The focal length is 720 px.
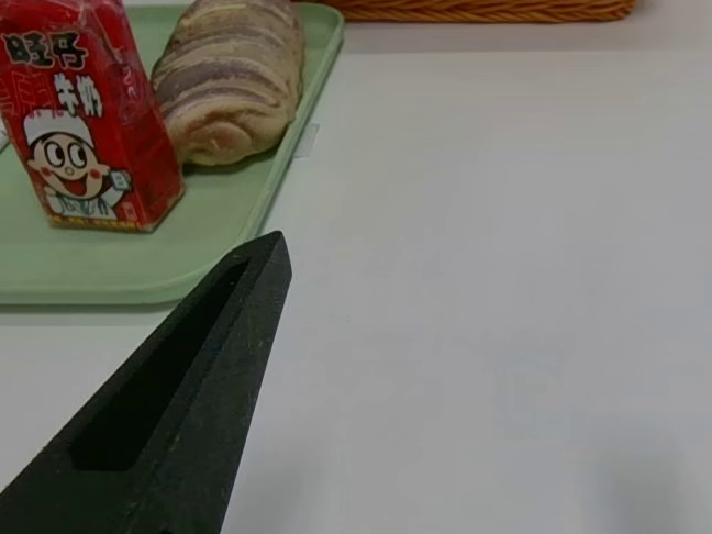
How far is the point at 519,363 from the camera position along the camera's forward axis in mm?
227

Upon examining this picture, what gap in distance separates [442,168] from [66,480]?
262 millimetres

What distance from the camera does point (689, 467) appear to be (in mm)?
186

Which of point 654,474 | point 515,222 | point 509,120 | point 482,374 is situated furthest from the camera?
point 509,120

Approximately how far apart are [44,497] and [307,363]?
6.39 inches

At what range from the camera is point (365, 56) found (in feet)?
1.418

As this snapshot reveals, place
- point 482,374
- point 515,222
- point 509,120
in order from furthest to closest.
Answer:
1. point 509,120
2. point 515,222
3. point 482,374

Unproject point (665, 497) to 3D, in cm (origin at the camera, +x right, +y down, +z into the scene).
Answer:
(8.3, 6.2, 18.0)

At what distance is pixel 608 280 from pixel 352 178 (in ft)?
0.417

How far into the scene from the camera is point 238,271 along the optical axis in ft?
0.391

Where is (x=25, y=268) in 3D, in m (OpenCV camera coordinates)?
(-0.122, 0.001, 0.300)

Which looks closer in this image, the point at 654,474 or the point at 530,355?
the point at 654,474

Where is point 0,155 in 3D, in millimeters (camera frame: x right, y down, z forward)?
(-163, -52, 376)

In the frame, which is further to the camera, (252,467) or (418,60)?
(418,60)

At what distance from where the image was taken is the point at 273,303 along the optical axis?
0.409 feet

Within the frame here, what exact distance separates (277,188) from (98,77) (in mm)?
83

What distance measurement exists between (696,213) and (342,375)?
0.159 meters

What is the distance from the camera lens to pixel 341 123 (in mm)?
369

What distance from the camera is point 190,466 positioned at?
3.58 inches

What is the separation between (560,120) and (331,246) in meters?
0.142

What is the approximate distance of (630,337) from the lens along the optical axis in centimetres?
22.8

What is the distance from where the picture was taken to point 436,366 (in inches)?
9.08

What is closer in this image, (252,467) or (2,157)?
(252,467)
